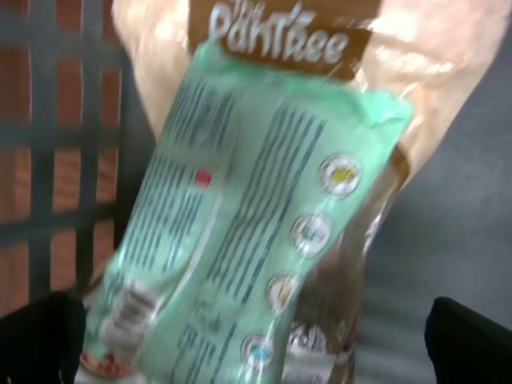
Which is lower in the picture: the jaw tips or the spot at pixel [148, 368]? The spot at pixel [148, 368]
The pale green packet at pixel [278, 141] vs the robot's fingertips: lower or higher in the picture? Higher
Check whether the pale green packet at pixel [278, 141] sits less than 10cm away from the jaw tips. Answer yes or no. Yes
